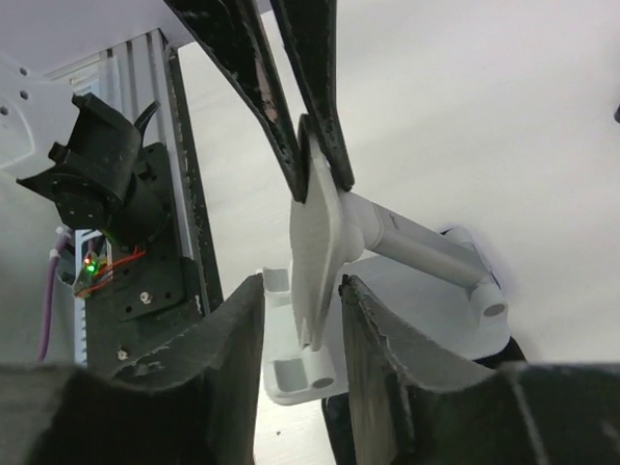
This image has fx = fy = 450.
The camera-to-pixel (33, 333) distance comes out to 43 cm.
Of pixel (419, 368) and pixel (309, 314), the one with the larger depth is pixel (309, 314).
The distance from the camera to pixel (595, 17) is 45 cm.
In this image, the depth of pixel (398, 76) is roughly 47 cm.
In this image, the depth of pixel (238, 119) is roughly 50 cm.
